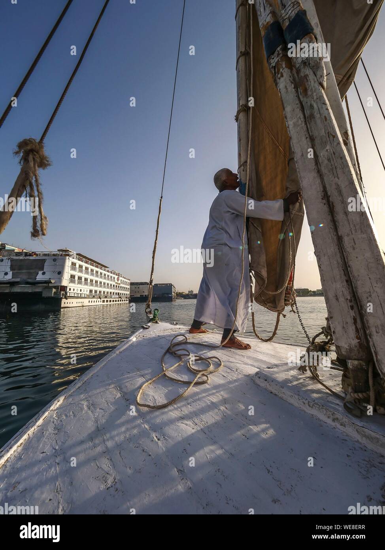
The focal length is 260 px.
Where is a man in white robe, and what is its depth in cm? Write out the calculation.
Location: (229, 257)
Edges: (224, 345), (237, 175)
Span in pixels = √((237 - 224)² + (345 - 175)²) = 170 px
Actual span ≈ 181.1 cm
Distance from the camera = focal length × actual span / span in pixels = 260 × 181.1 / 170 = 277.0 cm
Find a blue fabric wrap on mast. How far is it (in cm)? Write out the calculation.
Location: (273, 38)
Edges: (267, 59), (278, 21)
Span in pixels = √((278 - 267)² + (59 - 21)²) = 40 px
Actual span ≈ 26.7 cm
Distance from the camera = focal length × actual span / span in pixels = 260 × 26.7 / 40 = 173.6 cm
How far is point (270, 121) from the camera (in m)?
2.683
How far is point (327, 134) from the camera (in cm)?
148.2
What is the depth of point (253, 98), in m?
2.592
